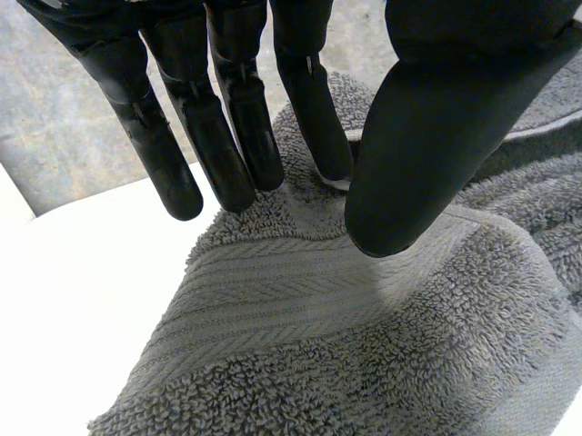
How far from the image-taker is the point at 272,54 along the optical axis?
60.3cm

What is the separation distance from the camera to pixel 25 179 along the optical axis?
24.27 inches

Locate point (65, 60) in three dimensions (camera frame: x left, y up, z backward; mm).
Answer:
(358, 254, -558)

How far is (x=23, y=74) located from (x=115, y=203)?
24.8 cm

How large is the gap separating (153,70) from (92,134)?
15.4cm

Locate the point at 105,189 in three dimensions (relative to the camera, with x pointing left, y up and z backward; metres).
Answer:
(0.338, 0.058, -0.645)

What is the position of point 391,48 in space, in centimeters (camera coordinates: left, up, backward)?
(-17.7, 30.7, -63.0)

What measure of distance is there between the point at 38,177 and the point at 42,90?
15.0 centimetres

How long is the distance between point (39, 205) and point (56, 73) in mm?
234

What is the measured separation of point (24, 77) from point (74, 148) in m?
0.12

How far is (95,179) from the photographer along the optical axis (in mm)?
637

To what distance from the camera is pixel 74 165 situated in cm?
62.2

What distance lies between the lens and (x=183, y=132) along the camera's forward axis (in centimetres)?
62.9

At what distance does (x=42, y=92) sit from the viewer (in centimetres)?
57.0

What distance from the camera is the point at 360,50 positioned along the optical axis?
0.62 meters

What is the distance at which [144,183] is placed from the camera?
2.030 feet

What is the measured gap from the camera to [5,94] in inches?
22.18

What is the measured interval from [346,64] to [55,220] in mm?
550
